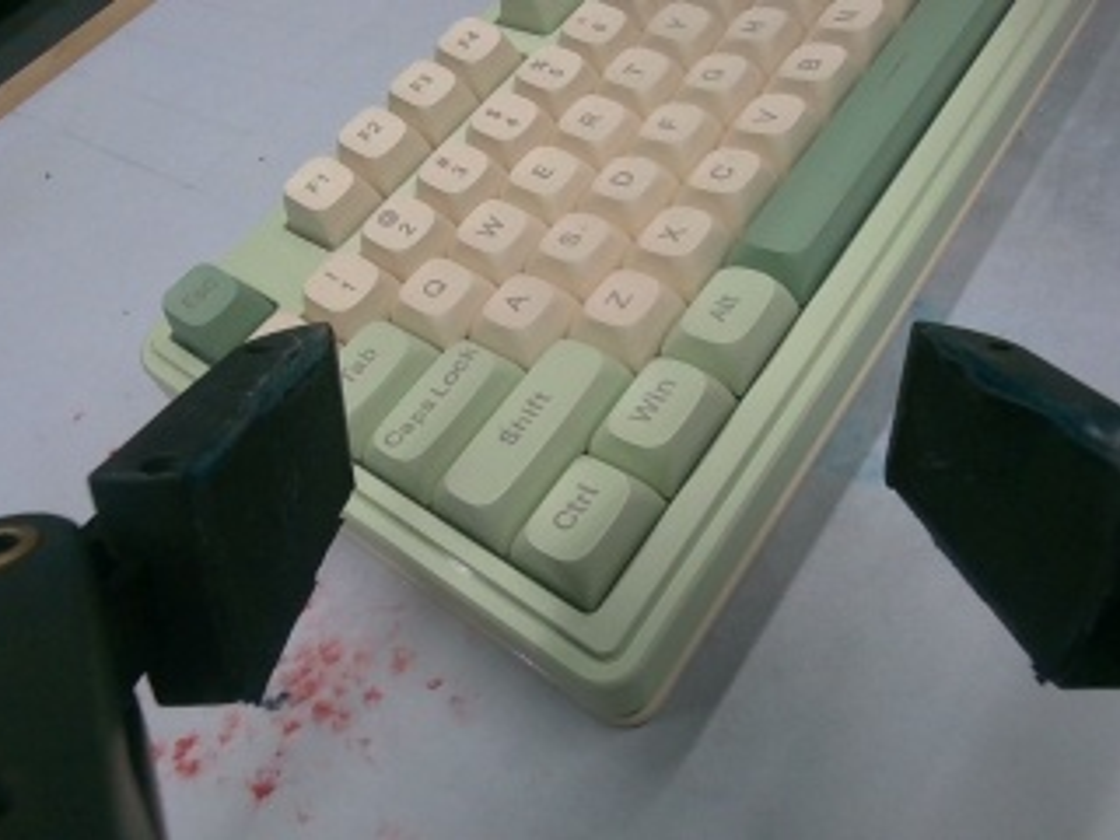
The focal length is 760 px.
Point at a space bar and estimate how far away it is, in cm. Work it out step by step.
Position in the image: (799, 232)
Edges: (840, 111), (904, 155)
Apparent span = sqrt((904 - 840)^2 + (155 - 111)^2) = 78 px
Real span ≈ 1.6 cm
Depth = focal length * real span / apparent span = 760 * 1.6 / 78 = 15.6 cm
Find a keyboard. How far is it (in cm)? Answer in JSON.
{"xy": [603, 243], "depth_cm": 15.5}
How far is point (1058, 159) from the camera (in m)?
0.174
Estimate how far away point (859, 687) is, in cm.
12.5
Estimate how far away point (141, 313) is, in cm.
23.3
